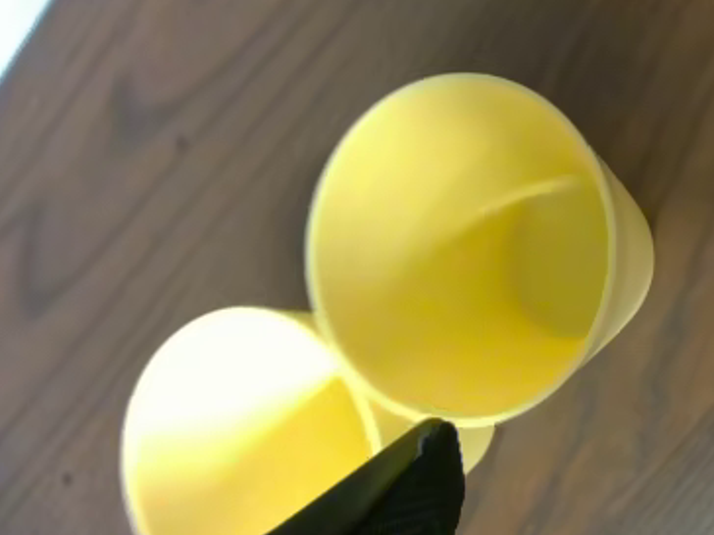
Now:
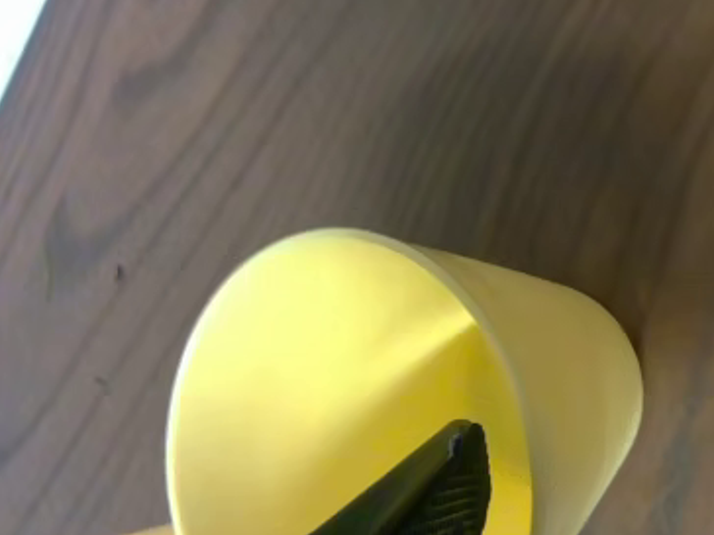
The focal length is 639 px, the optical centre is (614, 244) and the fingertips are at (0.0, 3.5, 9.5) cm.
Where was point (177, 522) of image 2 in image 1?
[319, 308]
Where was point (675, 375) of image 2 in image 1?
[681, 251]
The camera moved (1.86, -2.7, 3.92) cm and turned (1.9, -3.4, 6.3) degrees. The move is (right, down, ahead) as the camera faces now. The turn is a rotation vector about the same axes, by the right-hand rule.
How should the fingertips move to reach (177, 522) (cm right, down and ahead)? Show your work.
Same point in image 1: (319, 308)
Lens distortion: small
With the camera's turn undone = (319, 308) rotated by (-1.9, 3.4, -6.3) degrees = (372, 357)
Disparity in x = 372 - 177 = 195 px
Pixels from centre = 372 - 614 = -242 px
Depth = (focal length * move right - pixels from centre * move ahead) / disparity = (639 * 1.86 - (-242) * 3.92) / 195 = (1188.54 - (-948.64)) / 195 = 2137.18 / 195 = 11.0 cm
Right of the camera = (x - centre x) * depth / focal length = (177 - 614) * 11.0 / 639 = -7.5 cm
Down from the camera = (y - centre y) * depth / focal length = (522 - 244) * 11.0 / 639 = 4.8 cm
From the fingertips = (right, down, depth) - fingertips = (-7.5, 4.8, 11.0) - (0.0, 3.5, 9.5) = (-7.5, 1.3, 1.5) cm
Between the fingers? no
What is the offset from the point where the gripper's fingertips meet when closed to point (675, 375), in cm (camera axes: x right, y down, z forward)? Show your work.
Same point in image 1: (681, 251)
Lens distortion: small
With the camera's turn undone = (681, 251) rotated by (-1.9, 3.4, -6.3) degrees = (721, 263)
Disparity in y = 263 - 375 = -112 px
Pixels from centre = 263 - 244 = 19 px
Depth = (focal length * move down - pixels from centre * move ahead) / disparity = (639 * (-2.7) - 19 * 3.92) / (-112) = (-1725.3 - 74.48) / (-112) = -1799.78 / (-112) = 16.1 cm
Right of the camera = (x - centre x) * depth / focal length = (675 - 614) * 16.1 / 639 = 1.5 cm
Down from the camera = (y - centre y) * depth / focal length = (375 - 244) * 16.1 / 639 = 3.3 cm
From the fingertips = (right, down, depth) - fingertips = (1.5, 3.3, 16.1) - (0.0, 3.5, 9.5) = (1.5, -0.2, 6.6) cm
Between the fingers? no
